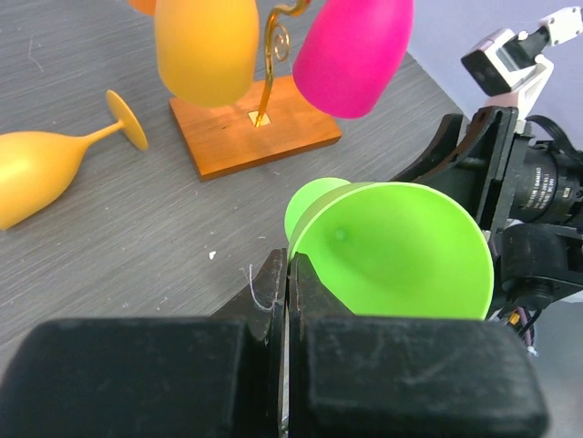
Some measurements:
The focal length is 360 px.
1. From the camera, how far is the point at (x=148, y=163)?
44.1 centimeters
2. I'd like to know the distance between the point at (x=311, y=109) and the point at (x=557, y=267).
35.7 centimeters
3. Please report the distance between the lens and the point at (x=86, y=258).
38.1 centimeters
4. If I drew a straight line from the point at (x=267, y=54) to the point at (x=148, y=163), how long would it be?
19.5 centimeters
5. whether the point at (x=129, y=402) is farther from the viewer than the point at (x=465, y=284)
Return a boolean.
False
